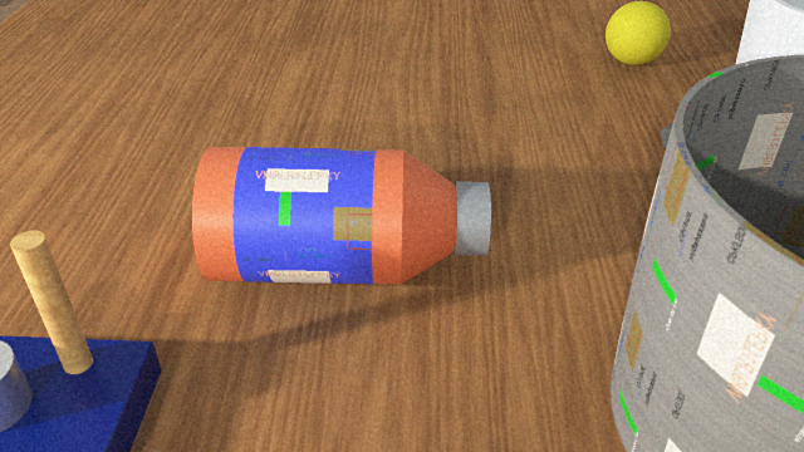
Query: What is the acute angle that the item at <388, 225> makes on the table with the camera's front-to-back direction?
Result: 90°.
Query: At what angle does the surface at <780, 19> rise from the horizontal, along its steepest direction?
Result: 85°.
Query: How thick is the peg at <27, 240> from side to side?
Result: 0.4in.
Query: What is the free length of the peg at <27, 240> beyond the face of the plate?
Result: 2.1in.
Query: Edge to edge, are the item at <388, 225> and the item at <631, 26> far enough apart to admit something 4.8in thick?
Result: Yes.
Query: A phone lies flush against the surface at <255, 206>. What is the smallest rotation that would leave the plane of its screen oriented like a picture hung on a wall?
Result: 44°.
